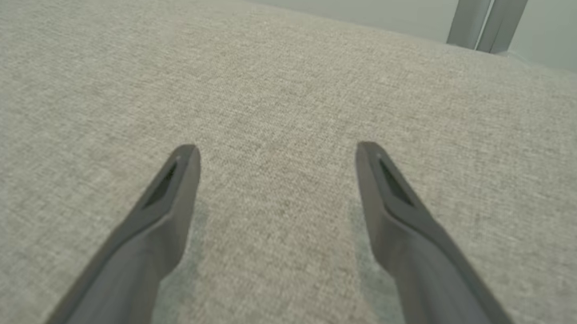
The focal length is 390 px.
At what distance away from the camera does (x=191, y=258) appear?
106 millimetres

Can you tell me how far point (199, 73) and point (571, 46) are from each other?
0.476 meters

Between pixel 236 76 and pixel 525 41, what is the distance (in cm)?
44.6

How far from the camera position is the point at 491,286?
10.6 cm

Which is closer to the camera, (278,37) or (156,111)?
(156,111)

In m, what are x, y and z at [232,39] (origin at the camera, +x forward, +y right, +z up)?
(0.204, -0.030, 0.065)

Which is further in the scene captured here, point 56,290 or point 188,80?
point 188,80

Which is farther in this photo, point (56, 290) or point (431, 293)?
point (56, 290)

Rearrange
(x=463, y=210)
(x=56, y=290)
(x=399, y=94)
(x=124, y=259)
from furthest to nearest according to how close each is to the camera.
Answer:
1. (x=399, y=94)
2. (x=463, y=210)
3. (x=56, y=290)
4. (x=124, y=259)

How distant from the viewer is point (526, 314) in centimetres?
10.1

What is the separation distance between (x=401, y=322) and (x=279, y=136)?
7.2 centimetres

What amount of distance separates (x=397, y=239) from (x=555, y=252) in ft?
0.199

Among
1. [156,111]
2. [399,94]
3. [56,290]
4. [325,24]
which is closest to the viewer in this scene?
[56,290]

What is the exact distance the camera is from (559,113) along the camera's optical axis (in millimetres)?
172

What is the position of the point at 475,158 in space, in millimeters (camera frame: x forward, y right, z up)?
(142, 65, 2)

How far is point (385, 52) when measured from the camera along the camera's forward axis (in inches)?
8.07

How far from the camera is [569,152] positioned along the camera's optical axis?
0.491 ft

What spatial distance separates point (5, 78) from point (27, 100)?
2.5 centimetres

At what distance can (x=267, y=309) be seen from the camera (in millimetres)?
98

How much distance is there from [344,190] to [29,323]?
0.090m

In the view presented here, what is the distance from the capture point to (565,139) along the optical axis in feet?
0.512

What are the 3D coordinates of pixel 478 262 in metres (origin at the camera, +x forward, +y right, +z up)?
(0.111, 0.050, -0.026)

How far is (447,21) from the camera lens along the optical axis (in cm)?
49.6
